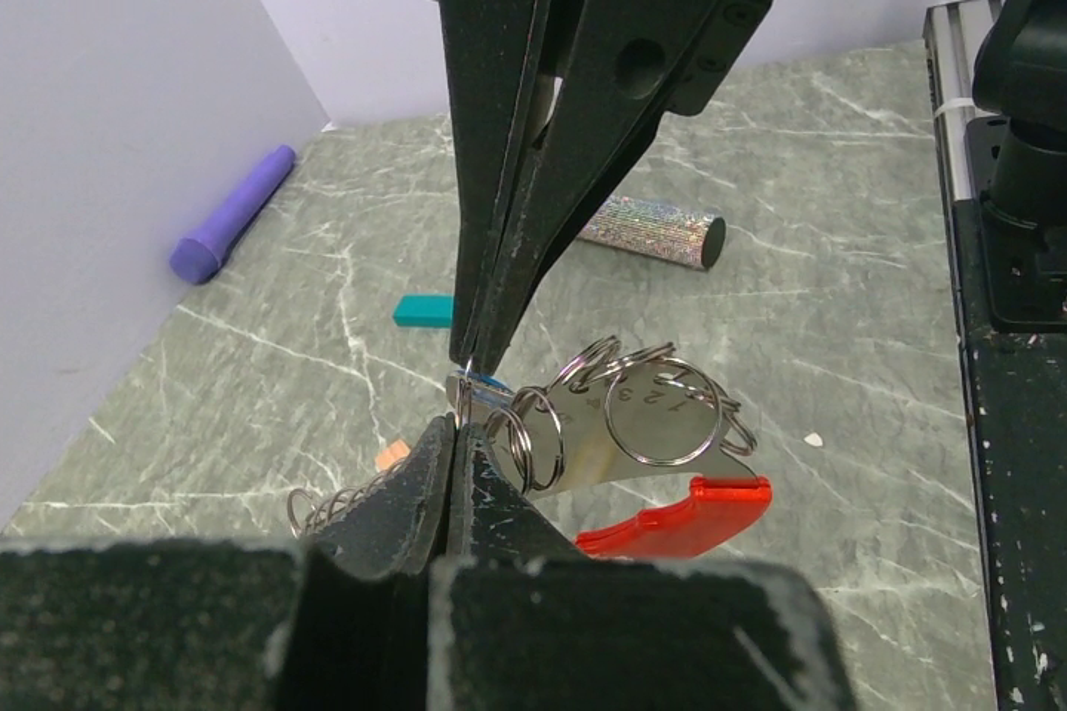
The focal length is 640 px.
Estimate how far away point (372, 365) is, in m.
0.531
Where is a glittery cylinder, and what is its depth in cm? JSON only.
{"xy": [657, 230], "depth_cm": 47.5}
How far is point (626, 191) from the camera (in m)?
0.561
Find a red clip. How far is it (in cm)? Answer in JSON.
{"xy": [683, 529], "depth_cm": 16.7}
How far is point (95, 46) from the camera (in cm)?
61.7
